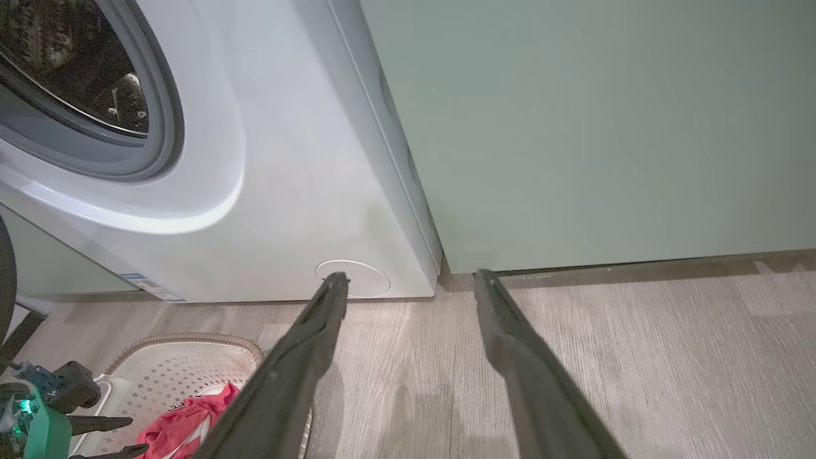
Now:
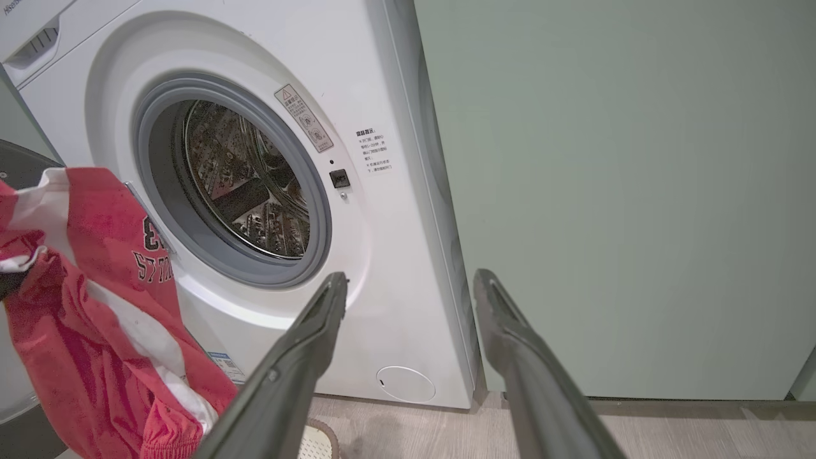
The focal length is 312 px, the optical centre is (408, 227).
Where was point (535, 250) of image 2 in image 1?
[508, 39]
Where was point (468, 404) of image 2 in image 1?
[431, 291]
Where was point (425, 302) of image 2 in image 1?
[344, 168]
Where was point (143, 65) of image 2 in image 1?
out of view
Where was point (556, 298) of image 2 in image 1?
[542, 132]
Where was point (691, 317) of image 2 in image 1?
[745, 142]
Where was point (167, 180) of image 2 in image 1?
out of view
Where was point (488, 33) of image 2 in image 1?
out of view
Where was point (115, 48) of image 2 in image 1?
out of view
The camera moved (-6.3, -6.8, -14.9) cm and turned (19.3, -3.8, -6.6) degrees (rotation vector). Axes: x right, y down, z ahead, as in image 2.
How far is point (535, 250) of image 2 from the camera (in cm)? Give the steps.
In image 1: (508, 39)
Lens distortion: small
Corrected for the turn = (508, 39) rotated by (-19.3, 3.8, 6.6) degrees = (531, 171)
Shift in y = 171 - 250 = -79 px
Pixels from centre = 171 - 227 = -56 px
Depth = (focal length × move down - pixels from centre × move ahead) / shift = (312 × (-6.8) - (-56) × (-14.9)) / (-79) = (-2121.6 - 834.4) / (-79) = -2956 / (-79) = 37.4 cm
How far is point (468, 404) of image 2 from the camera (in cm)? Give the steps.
In image 1: (431, 291)
Lens distortion: small
Corrected for the turn = (431, 291) rotated by (-19.3, 3.8, 6.6) degrees = (442, 418)
Shift in x = 442 - 468 = -26 px
Pixels from centre = 442 - 408 = 34 px
Depth = (focal length × move right - pixels from centre × move ahead) / shift = (312 × (-6.3) - 34 × (-14.9)) / (-26) = (-1965.6 - (-506.6)) / (-26) = -1459 / (-26) = 56.1 cm
